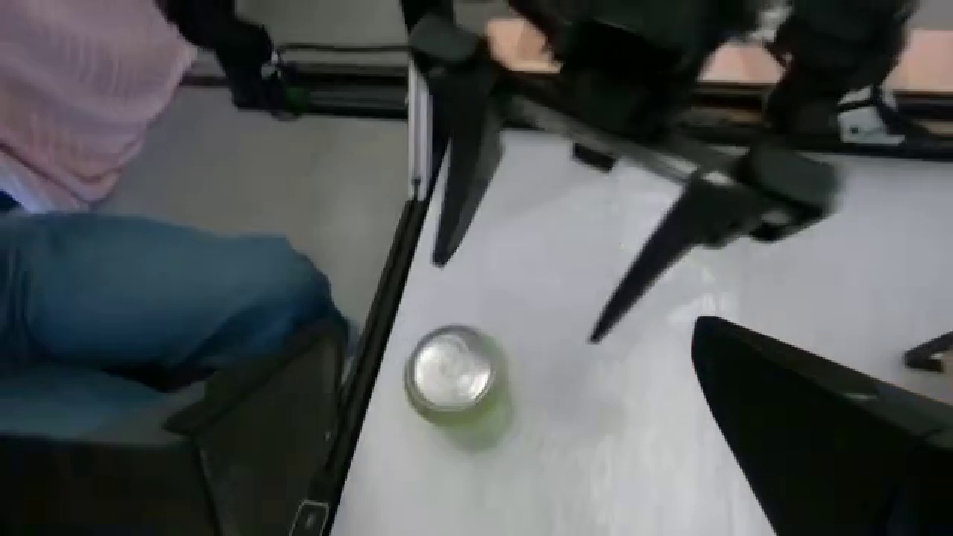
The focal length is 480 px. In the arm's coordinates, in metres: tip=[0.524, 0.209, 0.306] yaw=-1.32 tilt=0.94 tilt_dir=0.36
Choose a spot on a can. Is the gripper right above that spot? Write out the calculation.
Can: at (457, 383)
Spot straight below the gripper: (552, 508)
Offset right in the image ~ -0.049 m
Offset up in the image ~ 0.056 m
Image right, in the arm's axes = (cos(yaw), sin(yaw)) = (cos(-1.32), sin(-1.32)) = (0.248, -0.969)
Image up, in the arm's axes = (-sin(yaw), cos(yaw)) = (0.969, 0.248)
Move = offset right * image right + offset up * image up = -0.049 * (0.248, -0.969) + 0.056 * (0.969, 0.248) = (0.042, 0.061) m
Goal = tip + move = (0.524, 0.209) + (0.042, 0.061) = (0.566, 0.270) m
Distance to move = sqrt(0.042**2 + 0.061**2) = 0.074 m
Lined up (within 0.02 m)? 0.074 >= 0.02, so no
